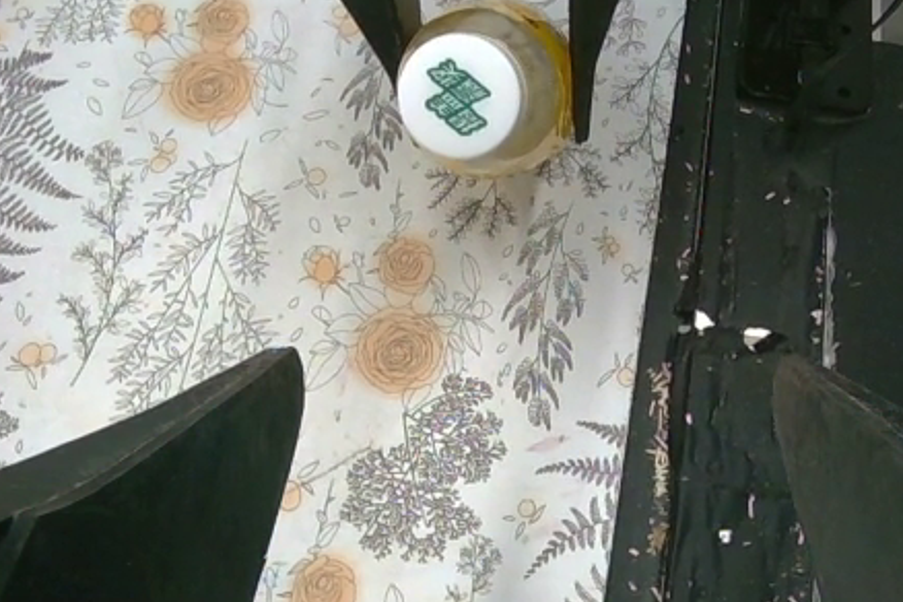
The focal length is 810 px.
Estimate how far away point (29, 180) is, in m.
0.388
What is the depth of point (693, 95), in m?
0.424
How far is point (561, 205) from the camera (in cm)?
39.7
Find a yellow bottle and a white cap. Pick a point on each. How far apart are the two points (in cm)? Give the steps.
Yellow bottle: pixel (487, 71), depth ≈ 18.7 cm
White cap: pixel (464, 114), depth ≈ 18.9 cm
Difference in the image plane ≈ 1.1 cm
Depth difference = 18.9 − 18.7 = 0.2 cm
Total distance = √(difference in the image plane² + depth difference²) = √(1.1² + 0.2²) = 1.1 cm
